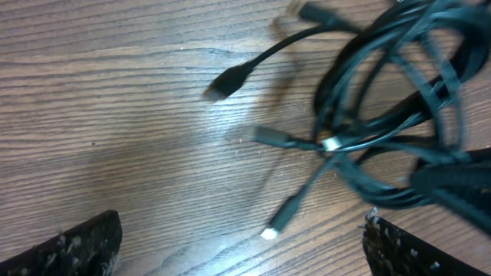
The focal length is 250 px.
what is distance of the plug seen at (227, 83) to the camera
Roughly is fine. 8in
